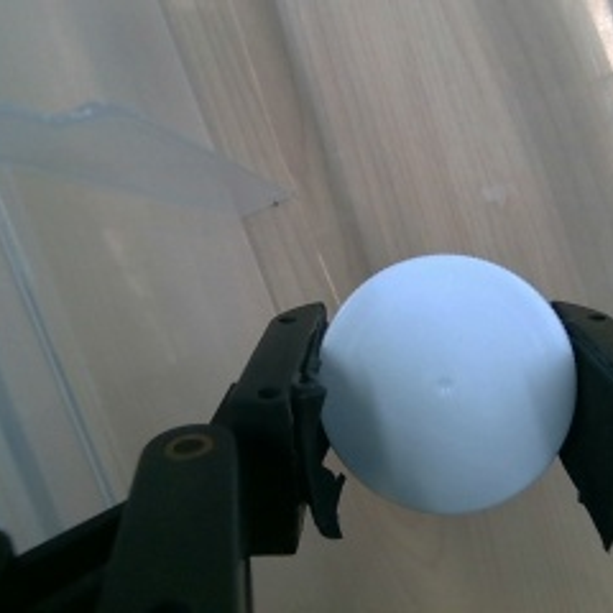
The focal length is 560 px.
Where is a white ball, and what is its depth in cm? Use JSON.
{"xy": [448, 361], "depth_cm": 8.6}
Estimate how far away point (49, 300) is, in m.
0.162
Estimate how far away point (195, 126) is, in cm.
15.6
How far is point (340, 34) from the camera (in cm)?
15.1
